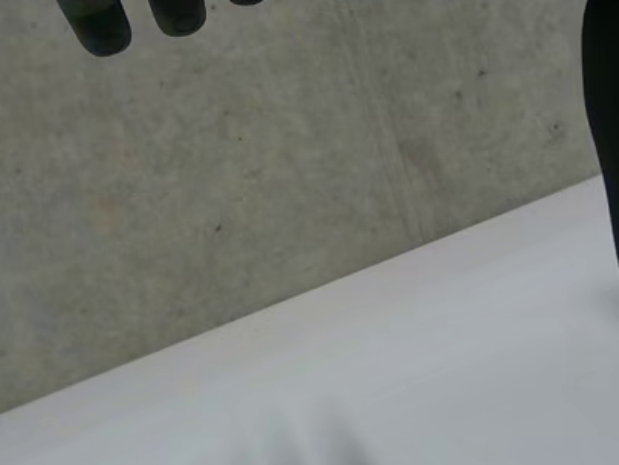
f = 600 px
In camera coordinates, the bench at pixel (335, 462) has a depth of 31.2 centimetres.
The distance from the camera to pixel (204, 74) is 62.7 centimetres.
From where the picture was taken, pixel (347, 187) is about 66.7 centimetres away.
